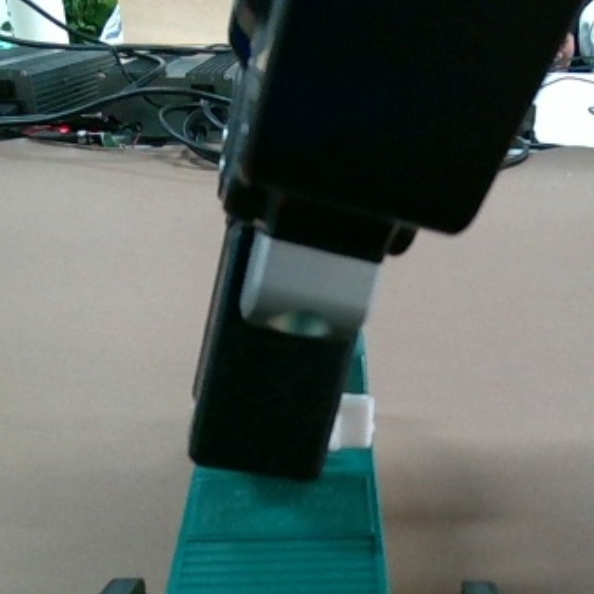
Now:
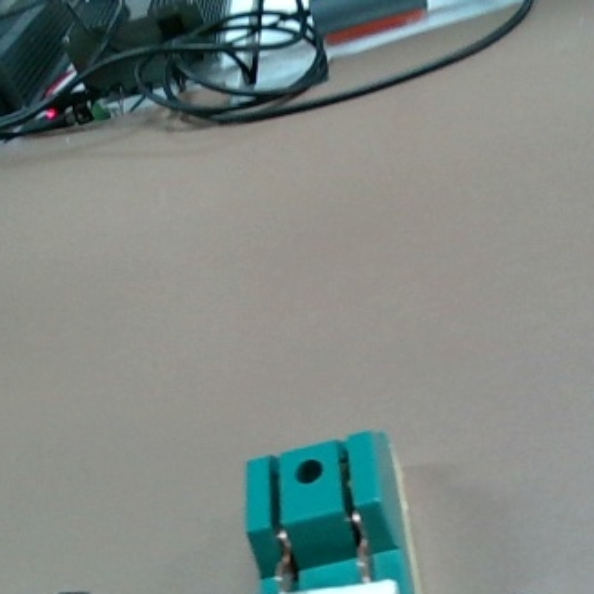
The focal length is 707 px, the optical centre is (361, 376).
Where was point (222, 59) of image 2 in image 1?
hidden
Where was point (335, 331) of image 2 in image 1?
hidden
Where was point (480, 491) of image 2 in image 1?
[445, 441]
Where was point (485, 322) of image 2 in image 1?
[465, 328]
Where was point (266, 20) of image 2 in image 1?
hidden
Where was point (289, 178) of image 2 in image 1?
hidden
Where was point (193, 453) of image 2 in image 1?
[136, 368]
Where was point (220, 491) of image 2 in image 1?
[158, 400]
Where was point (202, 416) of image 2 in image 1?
[154, 344]
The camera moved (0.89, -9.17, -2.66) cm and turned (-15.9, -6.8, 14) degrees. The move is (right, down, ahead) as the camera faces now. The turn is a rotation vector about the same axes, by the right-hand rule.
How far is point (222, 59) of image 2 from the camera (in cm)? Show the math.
Same point in image 1: hidden, so can't triangulate
Depth ~ 57.3 cm
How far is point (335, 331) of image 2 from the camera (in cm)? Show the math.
Same point in image 1: hidden, so can't triangulate
Depth ~ 32.4 cm
